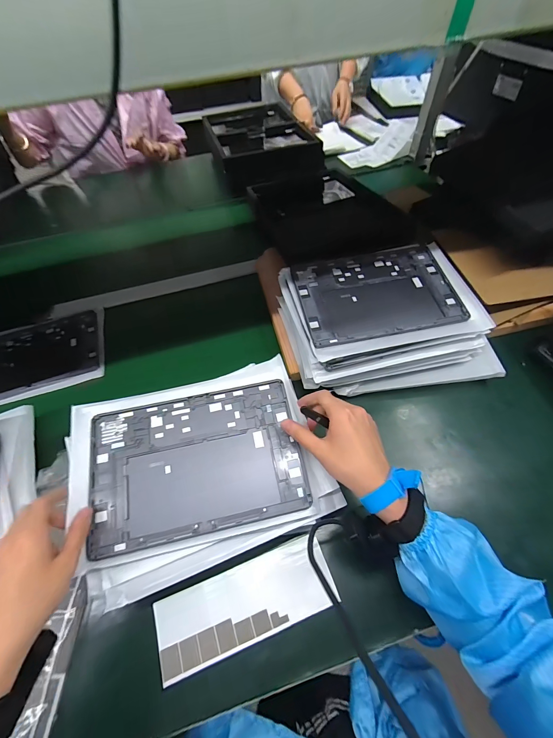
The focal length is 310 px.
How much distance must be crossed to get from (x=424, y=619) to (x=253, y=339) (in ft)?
2.186

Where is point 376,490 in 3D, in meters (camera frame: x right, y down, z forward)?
(0.107, 0.130, 0.332)

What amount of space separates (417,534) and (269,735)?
0.374 metres

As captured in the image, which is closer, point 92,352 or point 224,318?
point 92,352

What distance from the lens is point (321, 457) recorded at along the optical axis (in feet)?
1.153

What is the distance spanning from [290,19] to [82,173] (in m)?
1.140

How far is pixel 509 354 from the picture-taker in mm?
568

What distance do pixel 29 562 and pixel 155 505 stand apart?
118 millimetres

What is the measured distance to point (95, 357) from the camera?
0.610 metres

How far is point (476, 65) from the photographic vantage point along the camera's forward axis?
2.867 feet

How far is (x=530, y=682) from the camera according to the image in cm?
26.1

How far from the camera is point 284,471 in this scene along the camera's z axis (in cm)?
38.4

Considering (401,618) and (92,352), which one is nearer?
(401,618)

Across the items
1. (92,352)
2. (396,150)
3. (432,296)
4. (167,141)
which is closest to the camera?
(432,296)

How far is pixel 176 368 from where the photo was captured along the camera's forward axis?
0.814 m

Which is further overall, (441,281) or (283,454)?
(441,281)

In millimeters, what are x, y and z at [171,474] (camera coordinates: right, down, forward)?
(-129, 130, 379)

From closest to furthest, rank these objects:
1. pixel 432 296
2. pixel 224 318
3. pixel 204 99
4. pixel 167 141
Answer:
pixel 432 296 < pixel 224 318 < pixel 167 141 < pixel 204 99

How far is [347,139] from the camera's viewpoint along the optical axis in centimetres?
114.6

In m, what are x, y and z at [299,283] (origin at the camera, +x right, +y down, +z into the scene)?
(0.039, -0.145, 0.528)

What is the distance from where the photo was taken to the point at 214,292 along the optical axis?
0.807 metres

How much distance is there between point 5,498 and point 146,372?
393mm

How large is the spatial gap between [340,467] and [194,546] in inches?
7.32
